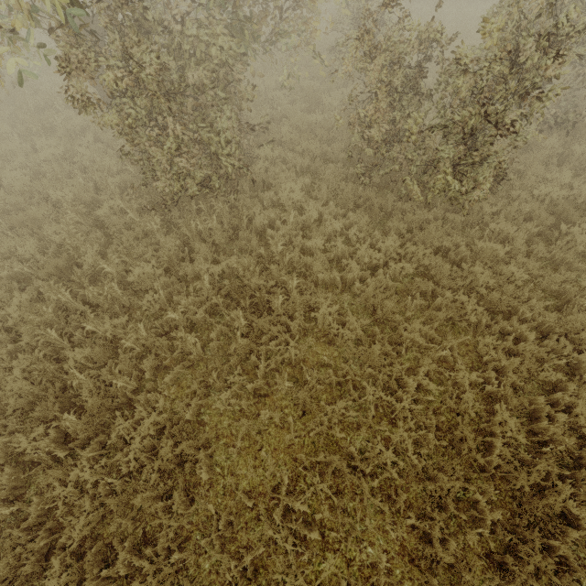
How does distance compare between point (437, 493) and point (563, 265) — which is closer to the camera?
point (437, 493)

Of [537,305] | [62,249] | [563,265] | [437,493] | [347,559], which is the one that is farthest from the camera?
[62,249]

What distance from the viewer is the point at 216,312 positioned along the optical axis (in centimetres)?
590

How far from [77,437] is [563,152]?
12.8 metres

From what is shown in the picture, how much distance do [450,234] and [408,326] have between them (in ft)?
9.57

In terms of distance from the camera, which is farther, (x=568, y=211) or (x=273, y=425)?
(x=568, y=211)

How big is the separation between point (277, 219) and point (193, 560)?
612 cm

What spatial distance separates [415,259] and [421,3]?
15.5 meters

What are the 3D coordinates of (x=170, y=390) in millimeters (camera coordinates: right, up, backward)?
(-2133, -1702, -5113)

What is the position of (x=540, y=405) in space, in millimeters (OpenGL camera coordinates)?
(3844, -1741, -4547)

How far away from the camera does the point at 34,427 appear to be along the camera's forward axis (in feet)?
15.5

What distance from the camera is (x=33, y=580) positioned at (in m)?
3.86

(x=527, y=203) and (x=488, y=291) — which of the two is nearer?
(x=488, y=291)

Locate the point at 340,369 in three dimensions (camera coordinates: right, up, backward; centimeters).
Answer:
(84, -136, -521)

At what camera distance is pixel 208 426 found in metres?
4.79

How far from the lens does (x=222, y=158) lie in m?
6.15

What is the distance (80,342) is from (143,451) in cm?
253

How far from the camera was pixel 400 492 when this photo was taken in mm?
4148

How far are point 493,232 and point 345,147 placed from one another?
4.48 meters

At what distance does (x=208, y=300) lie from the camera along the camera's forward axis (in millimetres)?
6059

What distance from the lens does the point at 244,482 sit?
4.37 m

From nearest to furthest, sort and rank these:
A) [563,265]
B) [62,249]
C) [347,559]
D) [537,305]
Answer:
[347,559]
[537,305]
[563,265]
[62,249]

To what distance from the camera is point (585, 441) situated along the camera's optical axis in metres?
4.45
